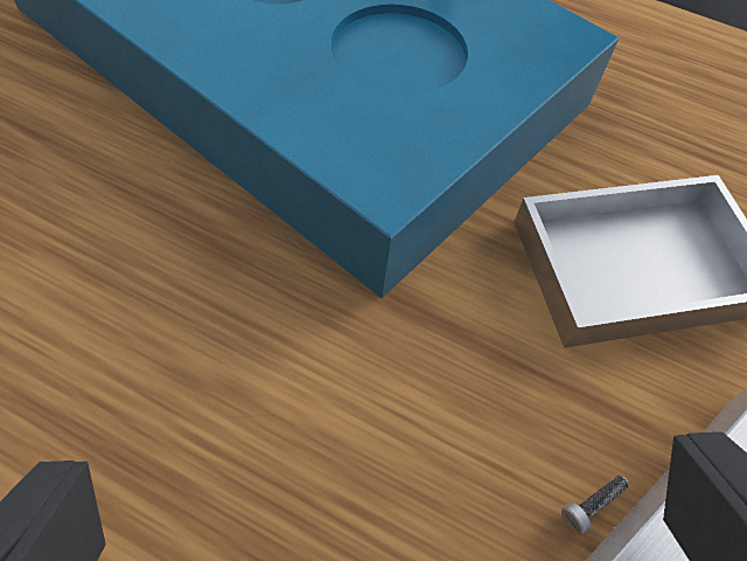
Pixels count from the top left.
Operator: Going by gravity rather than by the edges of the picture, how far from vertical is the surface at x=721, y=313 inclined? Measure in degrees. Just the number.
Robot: 0
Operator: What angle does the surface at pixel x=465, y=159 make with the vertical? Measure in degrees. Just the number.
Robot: 90
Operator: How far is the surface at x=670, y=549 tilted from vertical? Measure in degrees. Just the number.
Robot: 90
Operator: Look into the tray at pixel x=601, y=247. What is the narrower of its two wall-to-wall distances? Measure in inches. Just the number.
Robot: 1.7
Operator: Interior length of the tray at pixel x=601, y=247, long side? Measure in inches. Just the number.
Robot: 2.6
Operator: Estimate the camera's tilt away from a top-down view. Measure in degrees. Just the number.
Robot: 33
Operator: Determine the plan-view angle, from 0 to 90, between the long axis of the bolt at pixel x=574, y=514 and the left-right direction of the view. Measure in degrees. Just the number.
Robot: 34
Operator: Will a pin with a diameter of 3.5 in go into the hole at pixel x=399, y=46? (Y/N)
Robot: N
